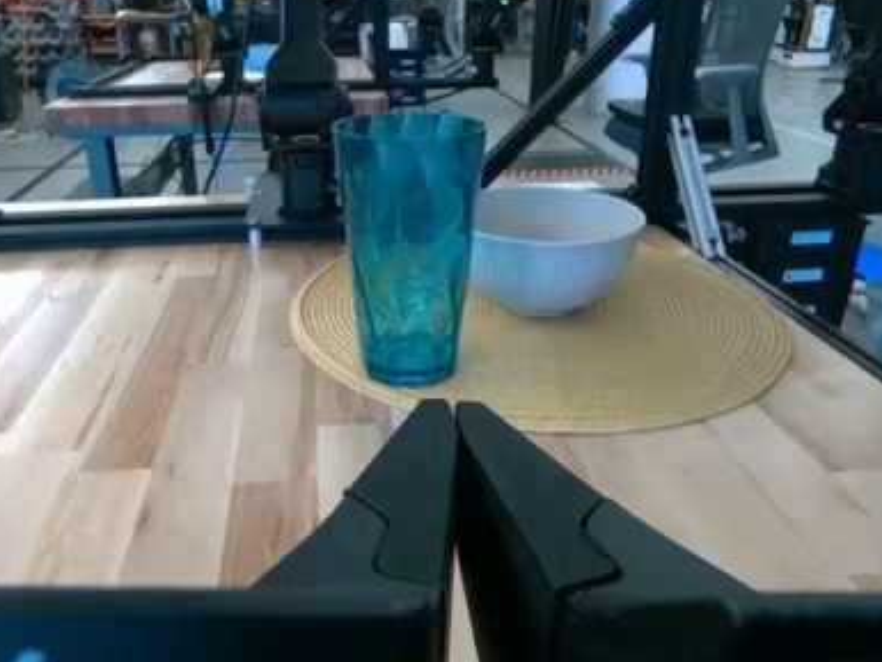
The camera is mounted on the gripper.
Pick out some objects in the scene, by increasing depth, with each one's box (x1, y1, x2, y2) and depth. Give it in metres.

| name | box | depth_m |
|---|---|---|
| blue glass cup | [334, 112, 486, 387] | 0.415 |
| white bowl | [470, 186, 646, 316] | 0.516 |
| round woven placemat | [291, 245, 793, 433] | 0.532 |

